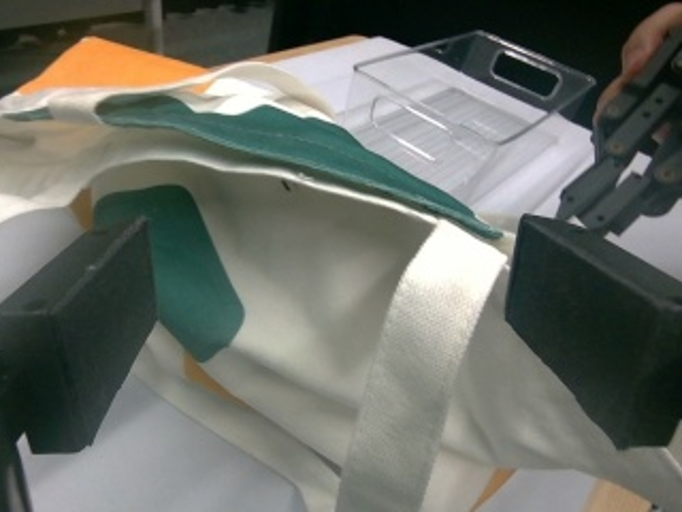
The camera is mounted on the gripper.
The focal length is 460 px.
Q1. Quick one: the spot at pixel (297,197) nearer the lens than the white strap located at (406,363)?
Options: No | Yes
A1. No

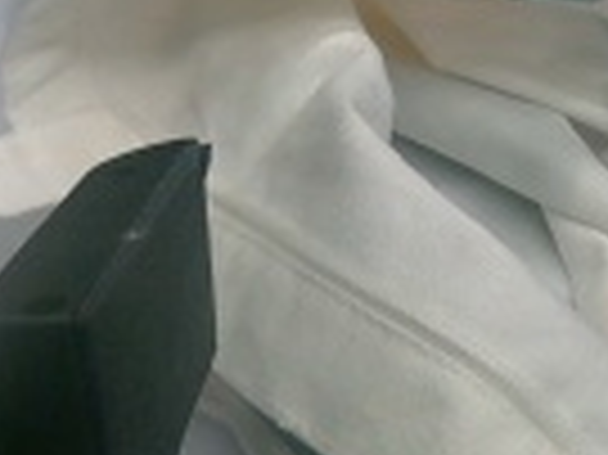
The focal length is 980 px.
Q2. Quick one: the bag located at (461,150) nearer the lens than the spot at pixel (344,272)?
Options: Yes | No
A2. No

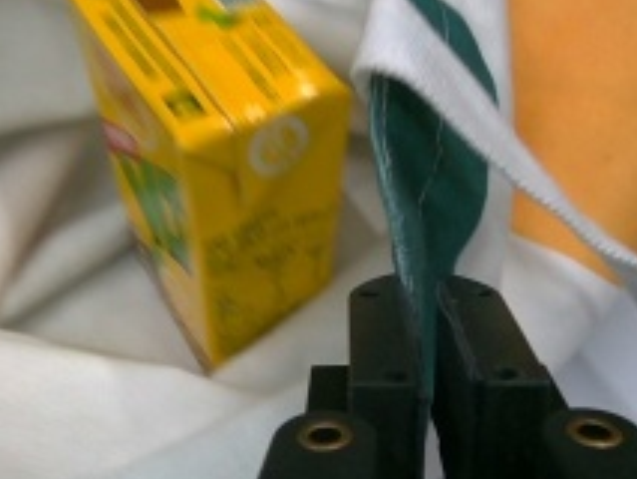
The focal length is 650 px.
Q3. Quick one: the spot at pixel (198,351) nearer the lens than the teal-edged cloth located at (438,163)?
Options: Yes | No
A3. No

